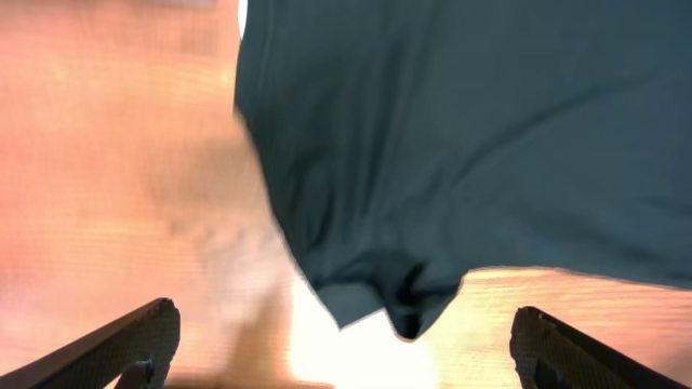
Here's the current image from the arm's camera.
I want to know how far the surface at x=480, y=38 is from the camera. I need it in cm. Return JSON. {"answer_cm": 32.9}
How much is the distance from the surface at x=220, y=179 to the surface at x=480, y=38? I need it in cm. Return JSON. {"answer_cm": 28.8}
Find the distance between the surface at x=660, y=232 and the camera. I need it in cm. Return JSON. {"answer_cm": 38.9}
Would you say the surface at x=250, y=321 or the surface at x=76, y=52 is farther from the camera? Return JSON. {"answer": "surface at x=250, y=321"}
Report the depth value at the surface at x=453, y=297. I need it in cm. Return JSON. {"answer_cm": 38.5}
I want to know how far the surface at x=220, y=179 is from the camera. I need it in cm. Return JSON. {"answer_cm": 35.4}
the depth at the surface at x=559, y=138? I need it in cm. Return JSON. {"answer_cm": 35.7}
